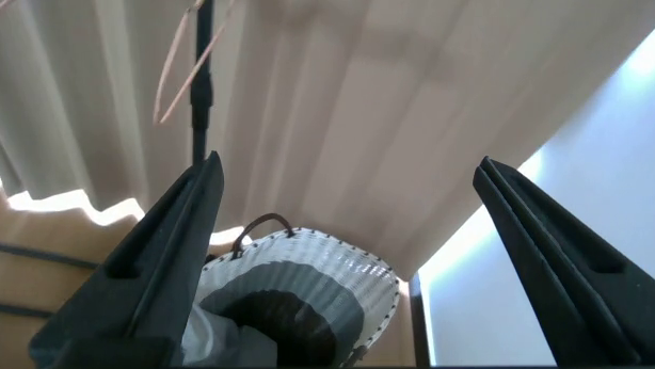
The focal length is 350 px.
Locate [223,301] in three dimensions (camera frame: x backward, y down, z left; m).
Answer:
(-0.839, 0.283, 0.252)

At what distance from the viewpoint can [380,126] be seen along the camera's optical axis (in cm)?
90.8

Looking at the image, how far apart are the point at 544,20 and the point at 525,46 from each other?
0.184ft

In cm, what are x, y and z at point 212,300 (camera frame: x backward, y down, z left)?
(-78.0, 26.1, 25.9)

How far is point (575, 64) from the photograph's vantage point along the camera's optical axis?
0.732 m

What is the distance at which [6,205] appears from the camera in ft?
3.338

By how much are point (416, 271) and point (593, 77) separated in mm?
779

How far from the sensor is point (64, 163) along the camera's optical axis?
1.001 meters

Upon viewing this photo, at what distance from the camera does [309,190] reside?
1085 mm

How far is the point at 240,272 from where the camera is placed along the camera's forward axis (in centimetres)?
78.5

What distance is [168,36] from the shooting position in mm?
705

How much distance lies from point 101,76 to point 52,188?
1.698ft

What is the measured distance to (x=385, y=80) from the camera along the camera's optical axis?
0.804 meters

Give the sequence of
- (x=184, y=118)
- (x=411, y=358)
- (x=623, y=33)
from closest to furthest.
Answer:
(x=623, y=33) → (x=184, y=118) → (x=411, y=358)

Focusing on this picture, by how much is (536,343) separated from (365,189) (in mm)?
578

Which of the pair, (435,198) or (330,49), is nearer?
(330,49)

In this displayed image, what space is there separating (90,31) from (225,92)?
0.283m

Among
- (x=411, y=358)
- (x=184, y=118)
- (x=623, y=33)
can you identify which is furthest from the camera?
(x=411, y=358)

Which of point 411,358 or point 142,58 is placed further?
point 411,358

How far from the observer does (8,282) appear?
90.6 cm

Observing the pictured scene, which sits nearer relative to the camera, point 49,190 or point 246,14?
point 246,14

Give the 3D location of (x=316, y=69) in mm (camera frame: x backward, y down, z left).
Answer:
(-777, -257, 25)

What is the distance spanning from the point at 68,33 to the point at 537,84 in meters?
0.996
